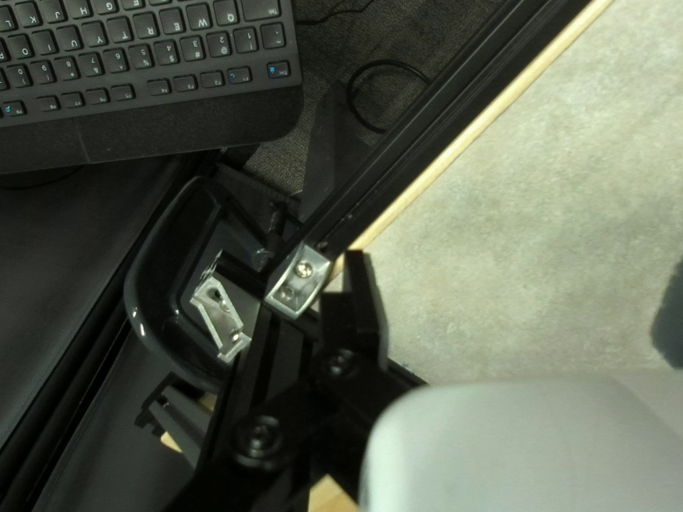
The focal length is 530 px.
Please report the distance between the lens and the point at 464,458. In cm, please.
7cm
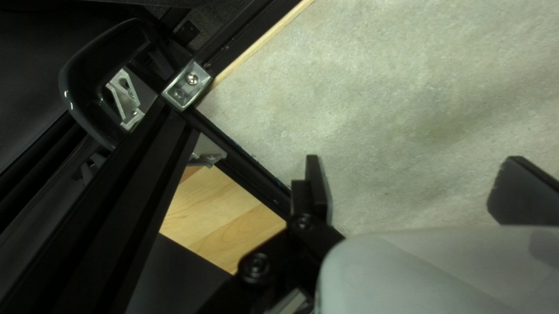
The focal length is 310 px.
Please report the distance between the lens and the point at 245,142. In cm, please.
27cm
